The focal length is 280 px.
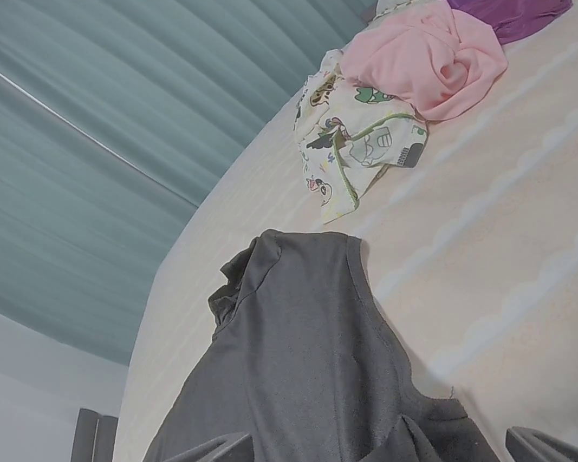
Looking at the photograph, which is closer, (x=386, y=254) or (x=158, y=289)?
(x=386, y=254)

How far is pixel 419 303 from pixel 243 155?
1086 millimetres

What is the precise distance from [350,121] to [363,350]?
0.24m

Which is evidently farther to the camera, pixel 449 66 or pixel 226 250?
pixel 226 250

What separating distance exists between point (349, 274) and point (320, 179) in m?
0.16

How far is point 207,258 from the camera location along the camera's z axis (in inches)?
26.42

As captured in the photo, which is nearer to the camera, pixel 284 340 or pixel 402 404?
pixel 402 404

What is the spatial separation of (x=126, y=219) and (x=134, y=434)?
4.700 ft

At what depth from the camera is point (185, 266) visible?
85.8 centimetres

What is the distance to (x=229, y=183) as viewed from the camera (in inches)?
40.62

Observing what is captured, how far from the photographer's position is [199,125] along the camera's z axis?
152.5cm

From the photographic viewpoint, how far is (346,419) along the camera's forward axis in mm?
144

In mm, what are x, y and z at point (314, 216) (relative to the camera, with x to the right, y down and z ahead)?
(31, -19, 354)

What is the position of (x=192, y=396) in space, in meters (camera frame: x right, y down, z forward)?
(-0.147, 0.218, 0.351)

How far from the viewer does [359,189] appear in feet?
0.96

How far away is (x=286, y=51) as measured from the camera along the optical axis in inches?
55.20

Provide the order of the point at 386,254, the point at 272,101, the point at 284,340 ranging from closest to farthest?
the point at 386,254 < the point at 284,340 < the point at 272,101

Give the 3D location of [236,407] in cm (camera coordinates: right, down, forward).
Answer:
(-6.3, 17.5, 25.8)

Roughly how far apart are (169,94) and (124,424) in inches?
56.51

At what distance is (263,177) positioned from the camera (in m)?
0.67

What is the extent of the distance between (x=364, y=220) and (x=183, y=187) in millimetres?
1584

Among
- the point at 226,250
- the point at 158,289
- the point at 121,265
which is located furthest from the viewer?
the point at 121,265

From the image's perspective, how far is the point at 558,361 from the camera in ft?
0.26
